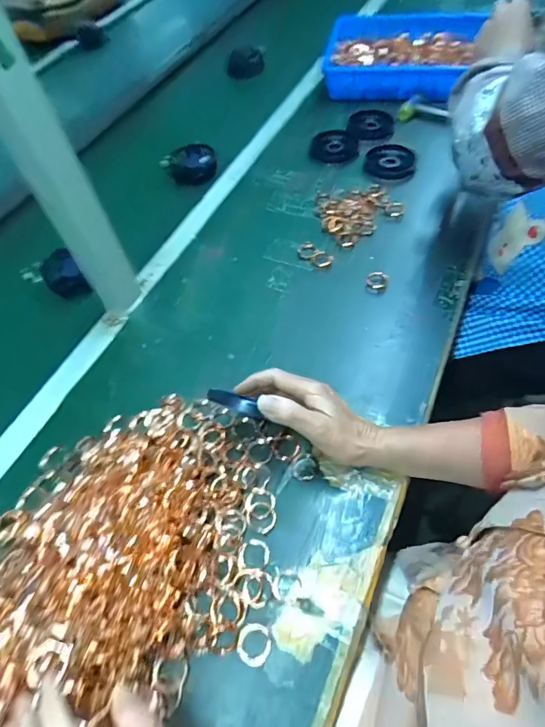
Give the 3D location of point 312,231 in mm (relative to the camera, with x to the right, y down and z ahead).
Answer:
(59, -196, 640)

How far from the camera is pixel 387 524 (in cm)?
41.1

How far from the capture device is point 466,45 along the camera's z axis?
949 millimetres

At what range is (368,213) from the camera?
2.134 ft

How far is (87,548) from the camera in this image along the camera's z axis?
14.59 inches

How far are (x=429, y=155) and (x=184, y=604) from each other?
72.0cm

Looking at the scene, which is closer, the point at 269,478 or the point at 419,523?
the point at 269,478

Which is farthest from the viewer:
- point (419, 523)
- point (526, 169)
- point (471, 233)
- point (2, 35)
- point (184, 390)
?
point (419, 523)

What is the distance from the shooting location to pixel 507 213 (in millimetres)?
672

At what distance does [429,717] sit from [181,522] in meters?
0.246

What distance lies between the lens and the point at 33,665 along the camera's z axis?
32.4 centimetres

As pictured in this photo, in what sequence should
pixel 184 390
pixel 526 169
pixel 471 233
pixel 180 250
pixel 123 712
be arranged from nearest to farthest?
pixel 123 712 < pixel 526 169 < pixel 184 390 < pixel 180 250 < pixel 471 233

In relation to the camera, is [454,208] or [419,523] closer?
[454,208]

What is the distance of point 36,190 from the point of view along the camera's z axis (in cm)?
44.4

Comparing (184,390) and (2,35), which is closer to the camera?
(2,35)

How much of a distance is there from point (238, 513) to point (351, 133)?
26.69 inches

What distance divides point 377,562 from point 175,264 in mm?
468

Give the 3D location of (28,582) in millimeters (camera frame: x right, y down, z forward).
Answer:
(-209, 187, 369)

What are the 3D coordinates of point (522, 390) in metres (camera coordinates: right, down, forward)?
(0.392, 0.041, 0.675)

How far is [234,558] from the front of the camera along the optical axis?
1.307ft

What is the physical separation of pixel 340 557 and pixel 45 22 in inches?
58.60

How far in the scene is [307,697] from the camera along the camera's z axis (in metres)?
0.340

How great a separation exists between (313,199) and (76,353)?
0.425 meters
